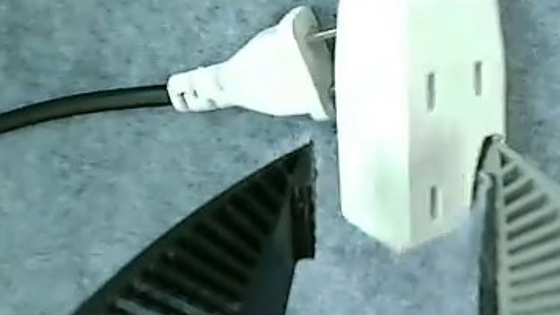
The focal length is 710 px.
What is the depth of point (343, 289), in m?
0.180
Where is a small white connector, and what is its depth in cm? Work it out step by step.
Position in the image: (420, 76)
Edges: (337, 96), (504, 96)
Span in the image = 504 - 337 = 167 px
Physical span ≈ 3.3 cm
Depth = focal length · physical span / span in the image = 710 · 3.3 / 167 = 14.0 cm
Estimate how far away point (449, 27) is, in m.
0.132
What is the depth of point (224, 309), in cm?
9.1
